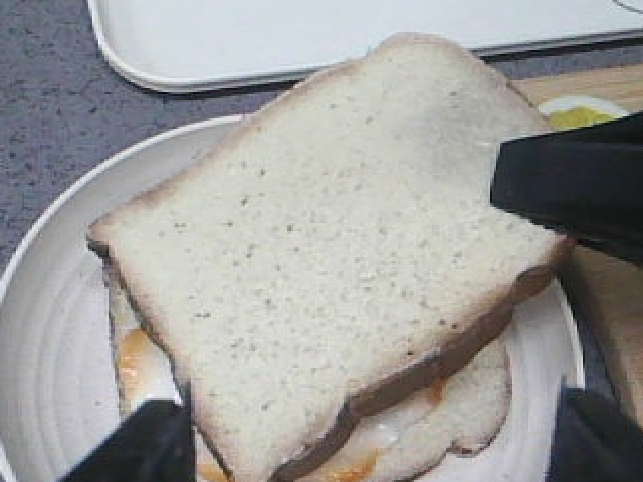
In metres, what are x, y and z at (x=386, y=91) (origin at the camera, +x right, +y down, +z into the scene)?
(0.021, -0.048, 0.311)

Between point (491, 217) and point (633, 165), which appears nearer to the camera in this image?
point (633, 165)

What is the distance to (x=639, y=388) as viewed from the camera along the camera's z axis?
1.136 ft

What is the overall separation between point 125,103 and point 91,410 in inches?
5.45

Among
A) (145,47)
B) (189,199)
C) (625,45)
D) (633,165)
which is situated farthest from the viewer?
(625,45)

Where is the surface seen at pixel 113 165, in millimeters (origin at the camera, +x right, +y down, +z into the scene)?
(-75, -27, 362)

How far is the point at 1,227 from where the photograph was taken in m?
0.37

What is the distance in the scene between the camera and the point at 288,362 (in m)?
0.28

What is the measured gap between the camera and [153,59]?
42.6cm

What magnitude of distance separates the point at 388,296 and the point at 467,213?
3.5 cm

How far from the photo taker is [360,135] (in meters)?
0.31

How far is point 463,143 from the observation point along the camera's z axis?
11.81 inches

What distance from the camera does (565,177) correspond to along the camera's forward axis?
27.9 centimetres

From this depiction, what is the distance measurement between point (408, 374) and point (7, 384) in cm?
13.0

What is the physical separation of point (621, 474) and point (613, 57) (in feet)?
1.31

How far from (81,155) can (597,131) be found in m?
0.21

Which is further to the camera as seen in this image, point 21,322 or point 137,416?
point 21,322

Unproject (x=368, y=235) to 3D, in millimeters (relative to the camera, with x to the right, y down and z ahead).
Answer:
(14, -2, 292)

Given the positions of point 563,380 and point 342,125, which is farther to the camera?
point 563,380

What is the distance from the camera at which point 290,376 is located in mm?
278

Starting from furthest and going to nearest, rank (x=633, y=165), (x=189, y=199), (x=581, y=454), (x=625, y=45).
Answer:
(x=625, y=45) → (x=189, y=199) → (x=633, y=165) → (x=581, y=454)

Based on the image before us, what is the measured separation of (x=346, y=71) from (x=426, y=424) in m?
0.12

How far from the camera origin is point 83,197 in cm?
35.6
